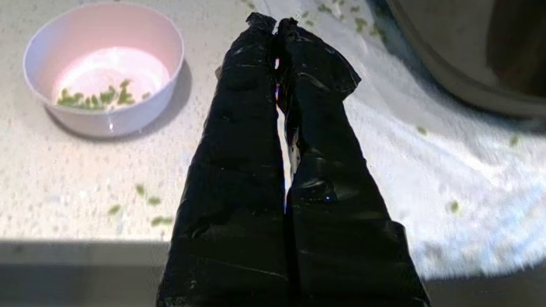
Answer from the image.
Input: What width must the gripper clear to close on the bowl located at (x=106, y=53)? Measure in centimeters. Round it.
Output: approximately 12 centimetres
